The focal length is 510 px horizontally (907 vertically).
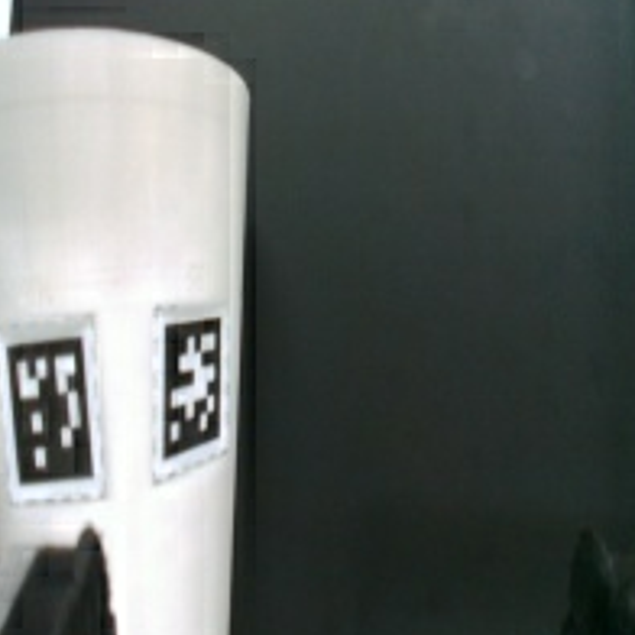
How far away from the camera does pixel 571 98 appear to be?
0.732ft

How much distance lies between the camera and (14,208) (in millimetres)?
121

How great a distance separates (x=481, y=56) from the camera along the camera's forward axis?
22.1 centimetres

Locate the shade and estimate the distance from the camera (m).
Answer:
(102, 328), 0.124 m

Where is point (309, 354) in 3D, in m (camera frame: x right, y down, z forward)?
(-0.003, 0.008, 0.204)

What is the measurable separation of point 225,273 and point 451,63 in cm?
12.3

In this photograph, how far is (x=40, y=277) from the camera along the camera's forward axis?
0.400 feet

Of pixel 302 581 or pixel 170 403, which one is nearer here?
pixel 170 403

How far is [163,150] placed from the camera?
128 millimetres

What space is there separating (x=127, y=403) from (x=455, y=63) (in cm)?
15.9

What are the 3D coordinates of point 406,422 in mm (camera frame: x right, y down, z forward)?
(36, 24, 206)

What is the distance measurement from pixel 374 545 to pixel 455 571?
3.3 centimetres

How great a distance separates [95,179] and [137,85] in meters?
0.016

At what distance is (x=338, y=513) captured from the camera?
200 mm

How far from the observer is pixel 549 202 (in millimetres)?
218

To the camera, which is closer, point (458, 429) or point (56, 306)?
point (56, 306)

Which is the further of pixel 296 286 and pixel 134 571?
pixel 296 286

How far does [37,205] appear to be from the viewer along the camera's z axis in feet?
0.394
